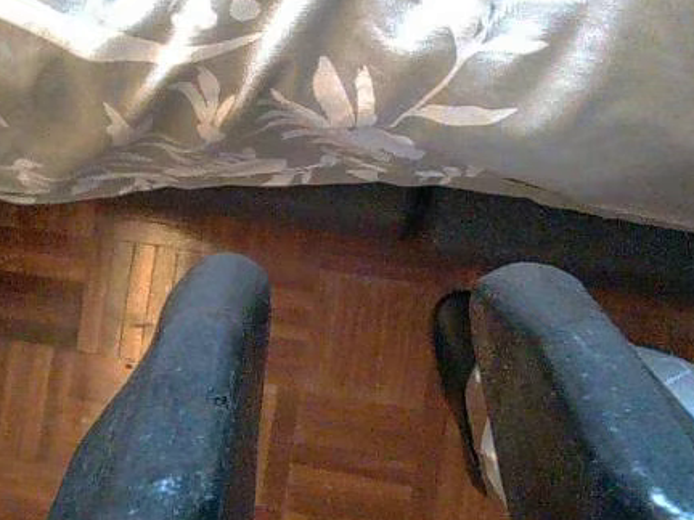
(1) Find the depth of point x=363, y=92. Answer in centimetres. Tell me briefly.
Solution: The range from the camera to point x=363, y=92 is 27.8 centimeters.
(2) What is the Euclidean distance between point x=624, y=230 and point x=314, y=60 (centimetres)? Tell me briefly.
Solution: The direct distance between point x=624, y=230 and point x=314, y=60 works out to 23.3 centimeters.
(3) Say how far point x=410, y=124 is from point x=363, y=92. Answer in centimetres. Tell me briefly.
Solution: The direct distance between point x=410, y=124 and point x=363, y=92 works out to 2.6 centimeters.
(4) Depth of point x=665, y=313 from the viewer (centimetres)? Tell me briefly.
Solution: Along the camera's viewing axis, point x=665, y=313 is 69.0 centimeters out.
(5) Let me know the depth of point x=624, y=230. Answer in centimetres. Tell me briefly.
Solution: The range from the camera to point x=624, y=230 is 40.3 centimeters.
